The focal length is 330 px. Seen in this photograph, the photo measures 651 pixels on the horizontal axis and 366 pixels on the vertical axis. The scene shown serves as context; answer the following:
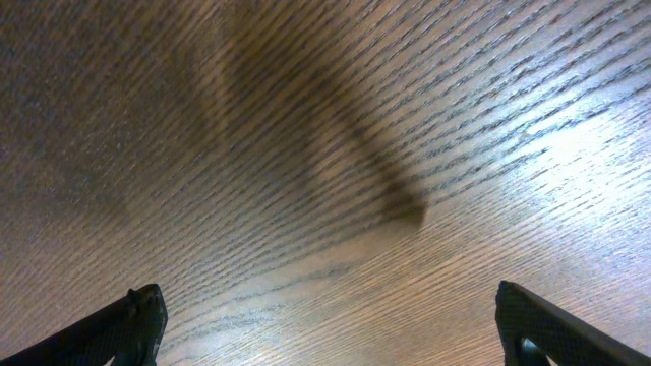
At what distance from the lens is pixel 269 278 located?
0.436ft

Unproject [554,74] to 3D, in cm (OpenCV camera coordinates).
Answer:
(6.4, -2.9, 9.0)

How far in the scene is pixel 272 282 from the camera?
134 millimetres

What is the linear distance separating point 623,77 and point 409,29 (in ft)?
0.199

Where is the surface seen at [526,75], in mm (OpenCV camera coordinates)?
(56, -29, 90)

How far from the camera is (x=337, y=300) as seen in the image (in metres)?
0.138

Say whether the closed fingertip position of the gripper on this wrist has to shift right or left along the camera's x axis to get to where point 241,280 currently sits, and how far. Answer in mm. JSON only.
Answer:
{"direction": "left", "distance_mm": 33}

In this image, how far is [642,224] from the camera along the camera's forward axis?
0.370ft

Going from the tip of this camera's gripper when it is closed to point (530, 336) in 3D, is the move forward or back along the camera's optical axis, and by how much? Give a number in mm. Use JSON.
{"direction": "back", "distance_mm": 20}

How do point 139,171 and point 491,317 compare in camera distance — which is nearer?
point 139,171

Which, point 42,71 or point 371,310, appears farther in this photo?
point 371,310

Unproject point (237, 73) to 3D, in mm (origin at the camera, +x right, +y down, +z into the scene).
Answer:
(-24, -31, 93)

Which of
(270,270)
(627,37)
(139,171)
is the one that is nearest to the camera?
(627,37)

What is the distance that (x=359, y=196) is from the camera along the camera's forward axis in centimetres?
11.2

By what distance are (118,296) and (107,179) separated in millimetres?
61

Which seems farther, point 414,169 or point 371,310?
point 371,310

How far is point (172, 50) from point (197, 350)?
0.139m

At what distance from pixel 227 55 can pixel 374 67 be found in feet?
0.134

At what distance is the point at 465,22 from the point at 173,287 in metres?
0.142

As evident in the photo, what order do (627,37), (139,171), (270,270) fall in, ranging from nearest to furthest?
(627,37) < (139,171) < (270,270)

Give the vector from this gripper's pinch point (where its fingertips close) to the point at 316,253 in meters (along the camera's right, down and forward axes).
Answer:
(-0.002, -0.008, 0.030)

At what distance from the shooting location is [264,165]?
0.352 ft

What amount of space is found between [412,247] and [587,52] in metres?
0.078

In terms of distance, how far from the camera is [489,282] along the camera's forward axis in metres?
0.129

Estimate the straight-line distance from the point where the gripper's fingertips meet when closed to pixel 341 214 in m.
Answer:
0.032

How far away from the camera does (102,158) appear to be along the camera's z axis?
10.8cm

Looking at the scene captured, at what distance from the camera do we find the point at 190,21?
0.087 metres
